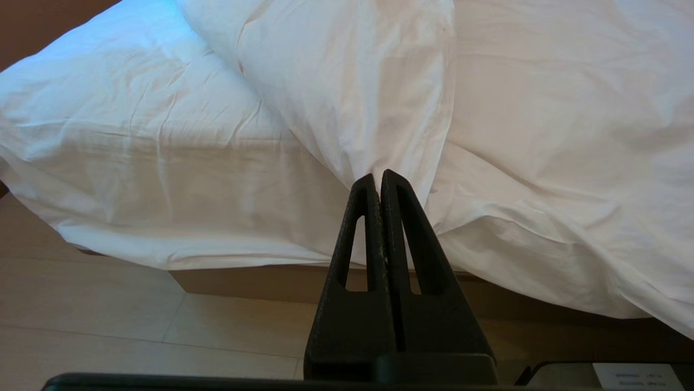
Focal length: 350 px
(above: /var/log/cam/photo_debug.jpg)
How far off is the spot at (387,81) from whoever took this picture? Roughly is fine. 308 millimeters
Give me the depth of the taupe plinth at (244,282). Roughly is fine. 803 millimeters
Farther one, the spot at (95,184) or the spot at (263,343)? the spot at (263,343)
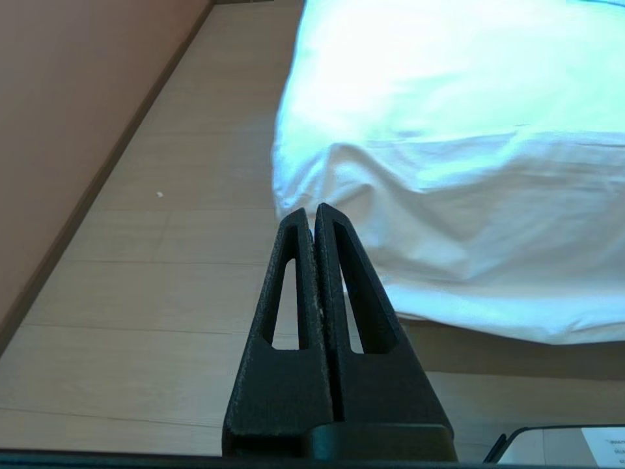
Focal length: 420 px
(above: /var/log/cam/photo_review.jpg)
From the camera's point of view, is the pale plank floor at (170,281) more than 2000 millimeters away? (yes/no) no
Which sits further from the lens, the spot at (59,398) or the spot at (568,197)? the spot at (59,398)
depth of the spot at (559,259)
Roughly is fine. 498 millimeters
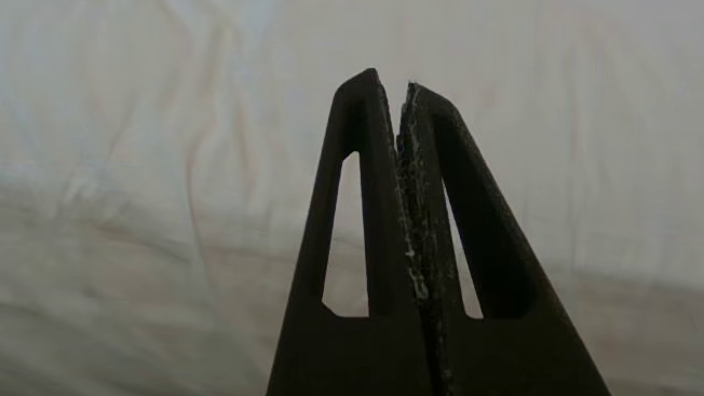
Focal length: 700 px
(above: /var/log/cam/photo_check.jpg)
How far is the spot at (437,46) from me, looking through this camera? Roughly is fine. 358 millimeters
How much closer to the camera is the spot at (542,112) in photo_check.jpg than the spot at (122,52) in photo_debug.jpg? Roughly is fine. 242 millimeters
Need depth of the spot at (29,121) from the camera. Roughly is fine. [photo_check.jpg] 333 millimeters
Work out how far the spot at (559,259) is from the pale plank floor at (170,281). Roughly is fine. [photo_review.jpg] 794 millimeters
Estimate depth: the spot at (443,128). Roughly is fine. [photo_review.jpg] 443 millimeters
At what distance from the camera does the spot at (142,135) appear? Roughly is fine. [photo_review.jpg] 1421 millimeters
